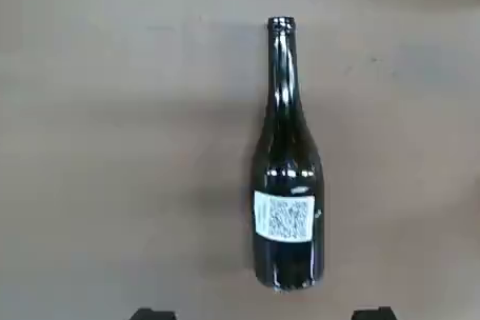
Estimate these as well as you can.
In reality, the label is 2.5 inches wide.
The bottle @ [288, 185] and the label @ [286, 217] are 1.3 inches apart.
